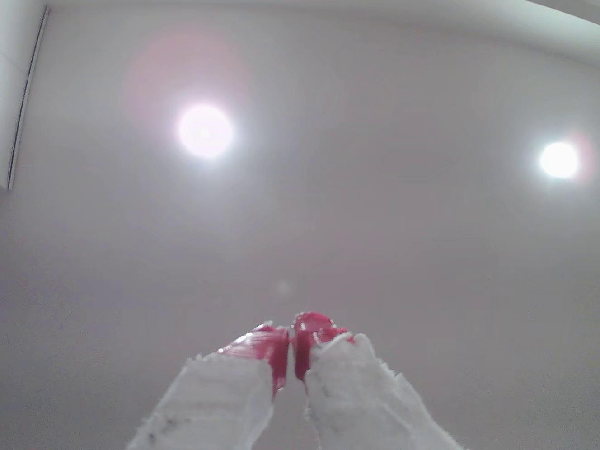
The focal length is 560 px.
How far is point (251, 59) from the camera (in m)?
1.54
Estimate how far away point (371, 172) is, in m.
1.47
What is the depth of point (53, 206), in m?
1.44
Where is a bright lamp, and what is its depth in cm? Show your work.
Position in the image: (204, 131)
Opposite edges: (189, 152), (219, 110)
Size in the image = √((219 − 189)² + (152 − 110)²) = 52 px
Real size ≈ 14.3 cm
Depth = focal length × real size / size in the image = 560 × 14.3 / 52 = 154.0 cm
